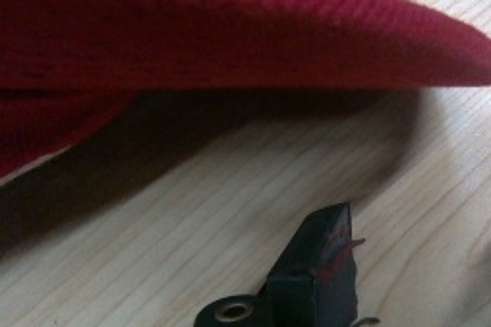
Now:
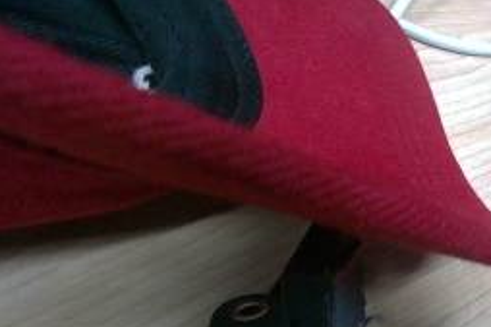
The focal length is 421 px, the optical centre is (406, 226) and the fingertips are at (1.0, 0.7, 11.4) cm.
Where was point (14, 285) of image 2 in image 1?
[8, 284]
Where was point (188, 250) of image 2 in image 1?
[158, 224]
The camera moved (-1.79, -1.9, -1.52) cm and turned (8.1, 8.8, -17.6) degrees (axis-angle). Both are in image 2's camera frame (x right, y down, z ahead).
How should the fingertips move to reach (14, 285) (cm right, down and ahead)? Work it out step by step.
Same point in image 1: (8, 284)
Lens distortion: small
With the camera's turn undone = (8, 284) rotated by (-8.1, -8.8, 17.6) degrees = (-150, 201)
Parallax in x = -150 - 14 = -164 px
Pixels from centre = -150 - 406 = -556 px
Depth = (focal length * move right - pixels from centre * move ahead) / parallax = (421 * (-1.79) - (-556) * (-1.52)) / (-164) = (-753.59 - 845.12) / (-164) = -1598.71 / (-164) = 9.7 cm
Right of the camera = (x - centre x) * depth / focal length = (14 - 406) * 9.7 / 421 = -9.0 cm
Down from the camera = (y - centre y) * depth / focal length = (285 - 226) * 9.7 / 421 = 1.4 cm
Offset = (right, down, depth) - fingertips = (-9.0, 1.4, 9.7) - (1.0, 0.7, 11.4) = (-10.0, 0.7, -1.7) cm
Between the fingers? no
